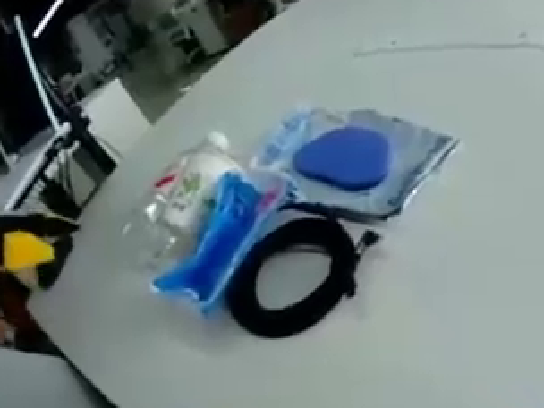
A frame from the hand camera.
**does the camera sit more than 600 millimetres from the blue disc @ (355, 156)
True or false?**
false

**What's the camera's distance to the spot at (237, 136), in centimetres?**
53.2 centimetres

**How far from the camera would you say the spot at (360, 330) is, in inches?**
9.2 inches

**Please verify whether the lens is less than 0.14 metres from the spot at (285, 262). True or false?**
false

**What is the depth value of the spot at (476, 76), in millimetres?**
382 millimetres

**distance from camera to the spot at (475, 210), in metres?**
0.254 metres

